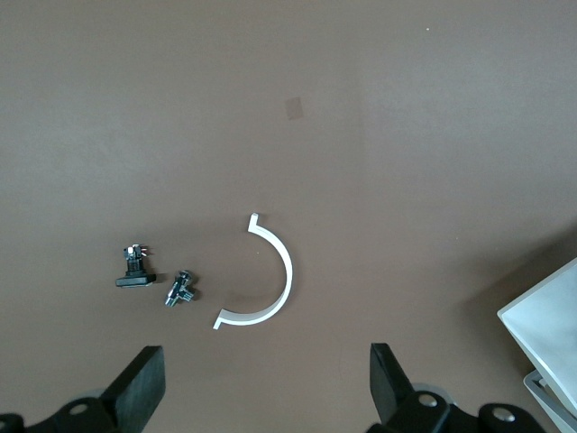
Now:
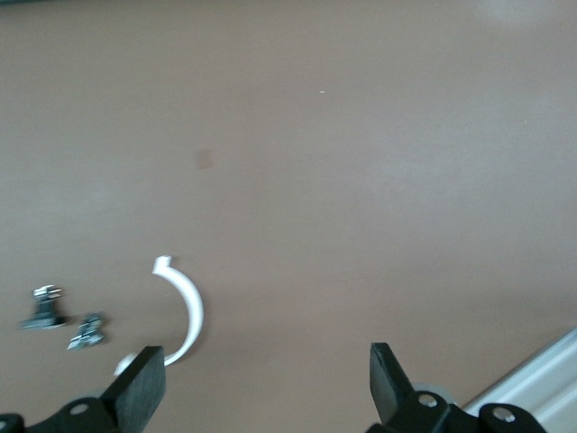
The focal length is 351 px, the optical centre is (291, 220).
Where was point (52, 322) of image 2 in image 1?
[144, 280]
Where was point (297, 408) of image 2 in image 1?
hidden
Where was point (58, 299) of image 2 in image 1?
[148, 258]
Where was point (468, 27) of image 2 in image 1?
out of view
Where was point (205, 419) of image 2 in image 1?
[297, 369]
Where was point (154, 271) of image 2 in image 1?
[244, 229]
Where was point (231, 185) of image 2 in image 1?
[324, 138]
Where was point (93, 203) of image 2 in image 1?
[176, 159]
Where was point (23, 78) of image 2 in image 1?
[90, 19]
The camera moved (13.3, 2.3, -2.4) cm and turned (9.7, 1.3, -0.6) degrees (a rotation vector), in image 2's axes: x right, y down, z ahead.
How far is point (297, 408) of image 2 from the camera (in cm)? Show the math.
Same point in image 1: hidden, so can't triangulate
Depth by eye ≈ 55.3 cm
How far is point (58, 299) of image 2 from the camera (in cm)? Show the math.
Same point in image 1: (148, 258)
Lens distortion: small
Corrected for the turn = (148, 258) rotated by (-9.7, -1.3, 0.6) degrees = (133, 319)
Shift in x = 133 − 58 = 75 px
Pixels from centre = 133 − 291 = -158 px
Depth = (focal length × move right − pixels from centre × move ahead) ÷ shift = (351 × 13.3 − (-158) × (-2.4)) ÷ 75 = (4668.3 − 379.2) ÷ 75 = 4289.1 ÷ 75 = 57.2 cm
